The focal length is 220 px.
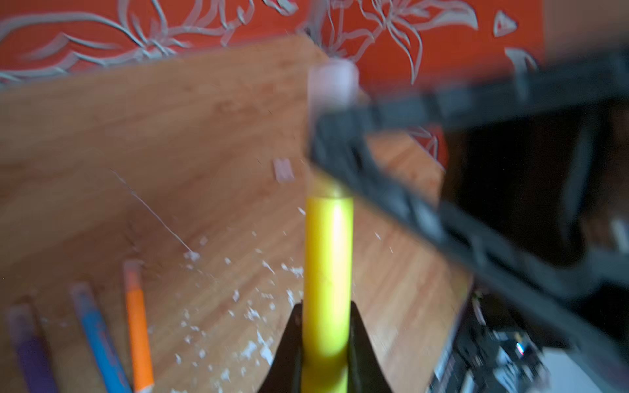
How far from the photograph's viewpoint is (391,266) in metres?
0.390

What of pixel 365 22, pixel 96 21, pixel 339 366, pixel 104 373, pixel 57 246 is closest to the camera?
pixel 339 366

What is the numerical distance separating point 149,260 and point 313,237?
31.4 cm

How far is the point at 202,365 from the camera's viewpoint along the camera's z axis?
25.2 cm

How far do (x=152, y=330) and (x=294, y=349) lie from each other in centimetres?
27.8

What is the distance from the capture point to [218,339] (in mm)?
267

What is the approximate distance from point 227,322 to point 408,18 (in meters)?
0.696

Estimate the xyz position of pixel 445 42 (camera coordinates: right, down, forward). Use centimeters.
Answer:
(29.4, -32.3, 51.9)

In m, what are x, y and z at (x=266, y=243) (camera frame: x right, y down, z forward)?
(-0.082, 0.078, 0.339)

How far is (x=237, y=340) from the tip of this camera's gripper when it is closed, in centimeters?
24.0

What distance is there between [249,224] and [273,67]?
1.278 feet

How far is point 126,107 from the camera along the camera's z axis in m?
0.371

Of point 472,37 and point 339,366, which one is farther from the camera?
point 472,37

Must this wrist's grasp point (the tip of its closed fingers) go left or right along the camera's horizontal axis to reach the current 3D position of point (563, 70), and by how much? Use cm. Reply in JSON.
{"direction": "right", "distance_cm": 5.2}

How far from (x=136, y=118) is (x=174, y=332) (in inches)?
12.50

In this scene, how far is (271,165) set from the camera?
40.9 cm

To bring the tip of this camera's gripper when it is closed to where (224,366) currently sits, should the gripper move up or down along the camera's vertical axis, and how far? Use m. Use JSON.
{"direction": "down", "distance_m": 0.143}

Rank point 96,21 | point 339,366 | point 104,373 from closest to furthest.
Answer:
point 339,366, point 104,373, point 96,21

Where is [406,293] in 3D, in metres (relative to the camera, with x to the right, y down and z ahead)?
(0.146, 0.165, 0.374)

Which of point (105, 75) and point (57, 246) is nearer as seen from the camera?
point (57, 246)

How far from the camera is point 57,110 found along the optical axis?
333 millimetres

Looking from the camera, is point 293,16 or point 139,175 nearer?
point 139,175

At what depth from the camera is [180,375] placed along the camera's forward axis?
242mm

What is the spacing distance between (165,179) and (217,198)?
0.261ft

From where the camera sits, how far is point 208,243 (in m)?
0.313

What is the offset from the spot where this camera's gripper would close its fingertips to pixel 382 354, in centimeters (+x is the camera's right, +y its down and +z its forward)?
(9.0, 17.2, 22.3)

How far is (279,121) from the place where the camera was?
468 mm
